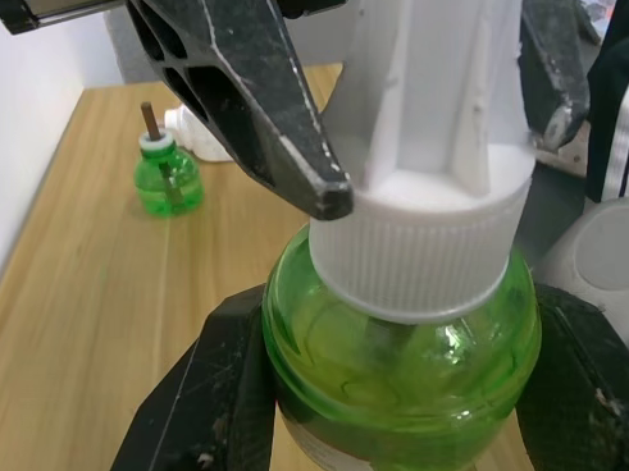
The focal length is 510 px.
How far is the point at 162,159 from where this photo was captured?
34.3 cm

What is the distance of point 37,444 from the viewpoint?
25.0 centimetres

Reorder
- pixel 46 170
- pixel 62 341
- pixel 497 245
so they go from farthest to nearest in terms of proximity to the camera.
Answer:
pixel 46 170 > pixel 62 341 > pixel 497 245

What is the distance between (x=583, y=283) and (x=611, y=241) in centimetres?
2.7

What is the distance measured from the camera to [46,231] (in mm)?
373

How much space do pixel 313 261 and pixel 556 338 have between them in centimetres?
3.5

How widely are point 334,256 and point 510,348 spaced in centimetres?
2.8

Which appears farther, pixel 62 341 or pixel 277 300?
pixel 62 341

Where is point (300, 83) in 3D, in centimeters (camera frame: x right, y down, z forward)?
(-0.2, -1.8, 6.2)

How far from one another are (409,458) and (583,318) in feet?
0.105

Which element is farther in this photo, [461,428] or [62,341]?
[62,341]

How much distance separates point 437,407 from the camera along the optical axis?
0.208 ft

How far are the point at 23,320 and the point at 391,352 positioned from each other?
1.024 feet

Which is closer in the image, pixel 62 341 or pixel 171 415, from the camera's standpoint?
pixel 171 415

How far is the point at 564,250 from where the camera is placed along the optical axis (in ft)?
0.954

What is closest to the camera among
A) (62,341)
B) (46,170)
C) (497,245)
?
(497,245)

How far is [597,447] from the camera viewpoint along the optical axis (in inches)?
2.27

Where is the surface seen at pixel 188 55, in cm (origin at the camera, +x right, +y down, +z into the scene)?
(-1.7, -2.5, 7.2)

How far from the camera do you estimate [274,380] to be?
0.240 feet

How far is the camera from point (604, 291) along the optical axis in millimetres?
257

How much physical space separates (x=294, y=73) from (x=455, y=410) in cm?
4.7

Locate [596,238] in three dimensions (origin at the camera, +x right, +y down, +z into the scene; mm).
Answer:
(157, 2, 272)

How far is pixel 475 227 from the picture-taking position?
0.179ft
